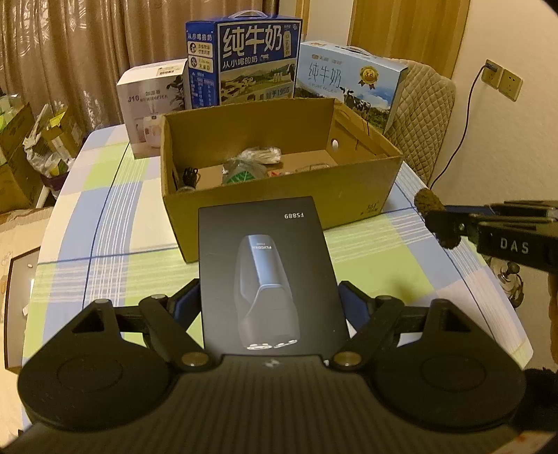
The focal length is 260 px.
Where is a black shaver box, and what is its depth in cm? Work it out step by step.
Pixel: (270, 295)
Edges: (201, 287), (334, 276)
Span in the image = √((334 - 201)² + (287 - 276)²) = 133 px
Actual span ≈ 7.5 cm
Depth = focal length · actual span / span in the image = 260 · 7.5 / 133 = 14.7 cm
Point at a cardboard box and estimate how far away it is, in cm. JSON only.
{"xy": [313, 131], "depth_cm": 51.3}
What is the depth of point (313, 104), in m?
0.465
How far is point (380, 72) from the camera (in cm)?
49.6
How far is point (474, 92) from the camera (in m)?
0.652
